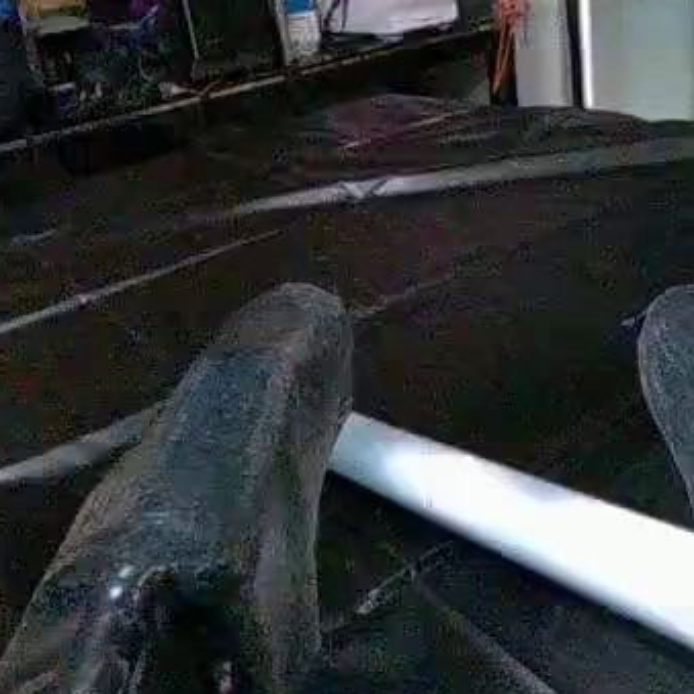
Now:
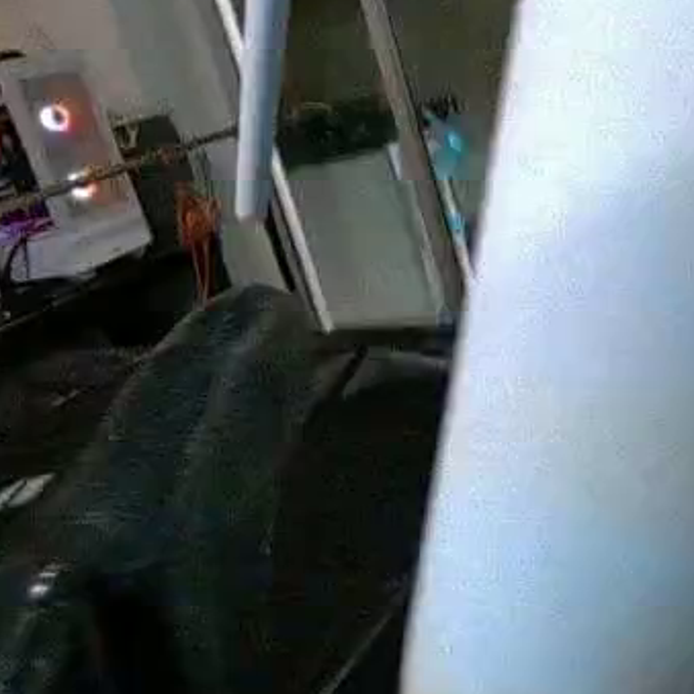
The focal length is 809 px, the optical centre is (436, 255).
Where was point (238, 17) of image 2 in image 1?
out of view
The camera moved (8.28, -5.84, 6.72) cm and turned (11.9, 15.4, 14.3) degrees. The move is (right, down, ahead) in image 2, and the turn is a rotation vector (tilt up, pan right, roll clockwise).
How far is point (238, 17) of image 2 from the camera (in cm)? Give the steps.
In image 1: out of view, so can't triangulate
Depth by eye ~ 201.5 cm
